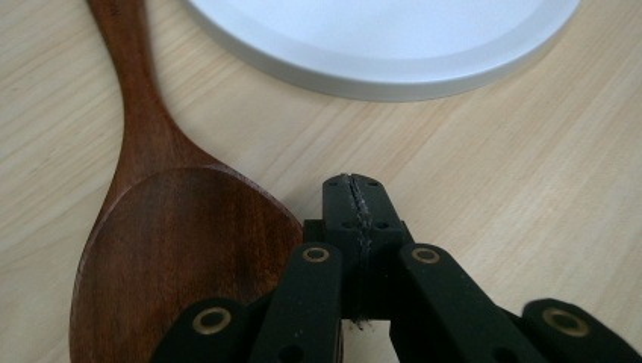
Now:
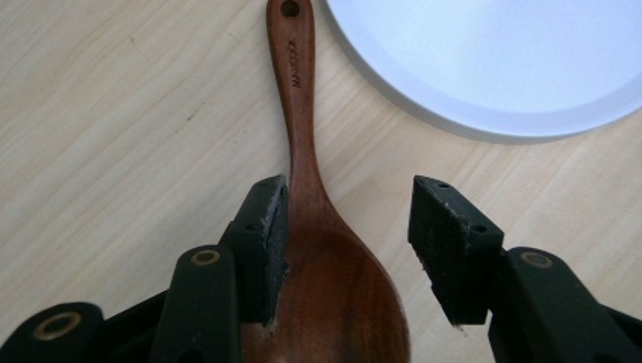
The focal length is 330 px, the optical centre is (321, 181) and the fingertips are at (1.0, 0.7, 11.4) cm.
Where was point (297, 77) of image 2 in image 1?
[115, 6]
